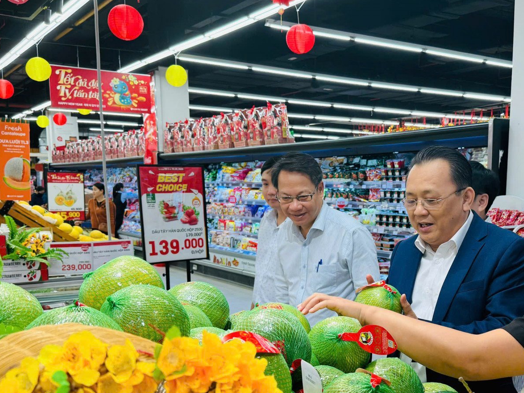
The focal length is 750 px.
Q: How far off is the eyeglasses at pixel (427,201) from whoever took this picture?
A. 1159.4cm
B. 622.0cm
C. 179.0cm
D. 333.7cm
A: C.
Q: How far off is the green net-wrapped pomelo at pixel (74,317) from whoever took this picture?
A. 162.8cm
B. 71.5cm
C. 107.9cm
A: C.
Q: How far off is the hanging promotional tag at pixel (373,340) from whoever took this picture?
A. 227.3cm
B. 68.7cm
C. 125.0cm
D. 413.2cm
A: C.
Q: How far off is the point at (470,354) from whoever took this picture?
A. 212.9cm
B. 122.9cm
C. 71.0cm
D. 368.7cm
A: B.
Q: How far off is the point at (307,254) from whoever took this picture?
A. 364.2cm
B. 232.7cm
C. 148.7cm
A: B.
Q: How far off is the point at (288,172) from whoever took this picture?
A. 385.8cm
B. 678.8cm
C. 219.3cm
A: C.
